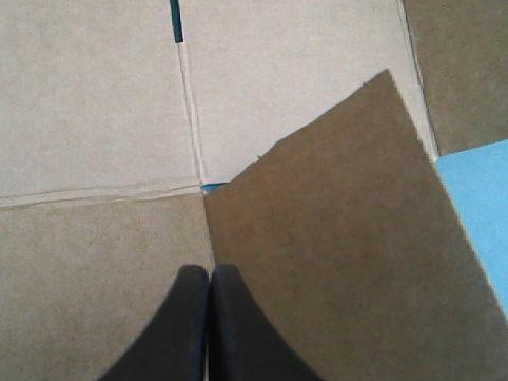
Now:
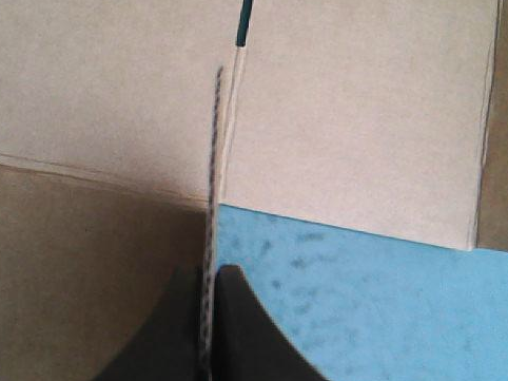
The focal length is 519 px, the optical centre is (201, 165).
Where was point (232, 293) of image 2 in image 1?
on the gripper
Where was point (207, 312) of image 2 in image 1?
on the gripper
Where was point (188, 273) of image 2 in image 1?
on the gripper
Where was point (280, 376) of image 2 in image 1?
on the gripper
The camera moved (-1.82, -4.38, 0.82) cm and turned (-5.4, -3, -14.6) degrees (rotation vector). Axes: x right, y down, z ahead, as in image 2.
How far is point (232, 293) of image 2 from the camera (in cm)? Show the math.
Same point in image 1: it moves with the camera, so can't triangulate
Depth by eye: about 10.2 cm
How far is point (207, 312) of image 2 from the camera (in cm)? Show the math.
Same point in image 1: it moves with the camera, so can't triangulate
Depth by eye: about 10.6 cm
